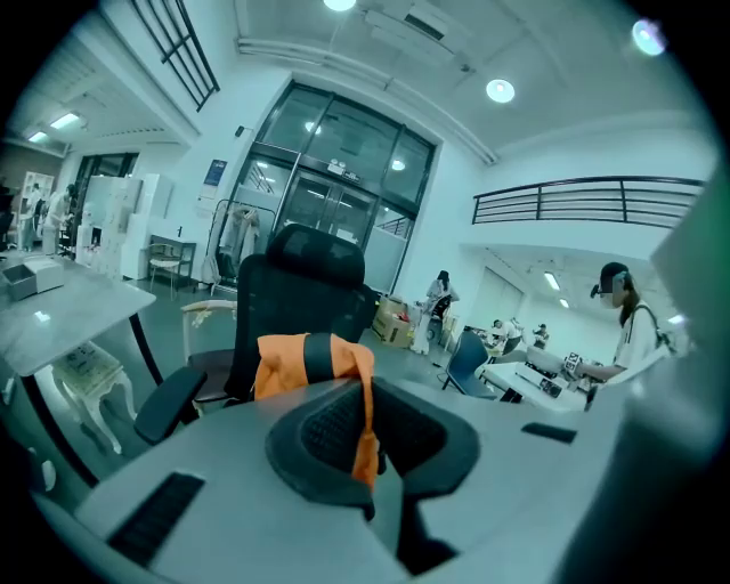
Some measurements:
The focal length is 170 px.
foreground pick, pixel (444, 305) vs pixel (398, 181) - Pixel (444, 305)
depth at pixel (262, 179) - 2.51m
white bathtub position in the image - Not in the image
black chair in frame - 1
